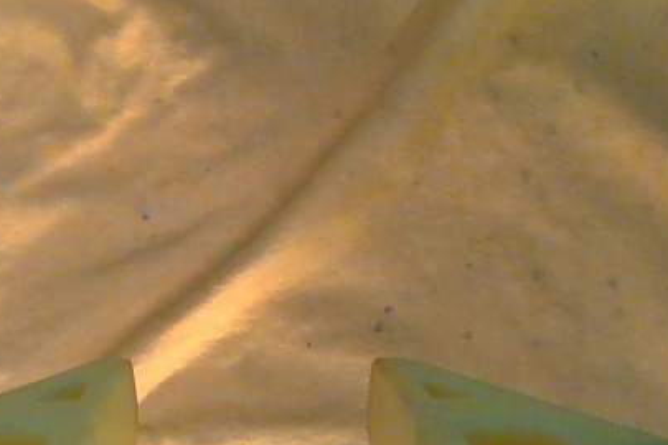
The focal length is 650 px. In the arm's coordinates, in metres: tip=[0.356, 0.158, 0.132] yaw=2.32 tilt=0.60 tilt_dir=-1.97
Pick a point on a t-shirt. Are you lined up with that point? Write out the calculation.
T-shirt: at (239, 79)
Spot straight below the gripper: (351, 288)
Offset right in the image ≈ -0.035 m
Offset up in the image ≈ 0.069 m
Image right, in the arm's axes = (cos(yaw), sin(yaw)) = (cos(2.32), sin(2.32)) = (-0.681, 0.732)
Image up, in the arm's axes = (-sin(yaw), cos(yaw)) = (-0.732, -0.681)
Move = offset right × image right + offset up × image up = -0.035 × (-0.681, 0.732) + 0.069 × (-0.732, -0.681) = (-0.027, -0.073) m
Goal = tip + move = (0.356, 0.158) + (-0.027, -0.073) = (0.329, 0.085) m
Distance to move = √((-0.027)² + (-0.073)²) = 0.078 m
Lined up (within 0.02 m)? 0.078 ≥ 0.02, so no
